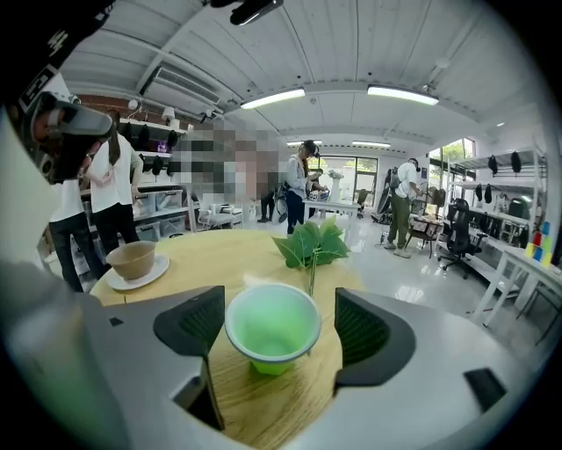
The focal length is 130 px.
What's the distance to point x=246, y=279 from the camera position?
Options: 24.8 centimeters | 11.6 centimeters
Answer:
24.8 centimeters
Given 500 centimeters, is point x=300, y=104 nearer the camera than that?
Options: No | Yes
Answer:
Yes
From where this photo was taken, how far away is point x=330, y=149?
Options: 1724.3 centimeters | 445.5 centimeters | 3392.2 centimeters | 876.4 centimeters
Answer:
445.5 centimeters
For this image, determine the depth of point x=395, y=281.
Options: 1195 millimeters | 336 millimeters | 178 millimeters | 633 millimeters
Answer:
1195 millimeters
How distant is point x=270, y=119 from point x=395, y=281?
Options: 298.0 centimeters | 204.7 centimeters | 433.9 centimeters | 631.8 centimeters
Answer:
433.9 centimeters
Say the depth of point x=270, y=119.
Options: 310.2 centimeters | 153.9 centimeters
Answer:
310.2 centimeters
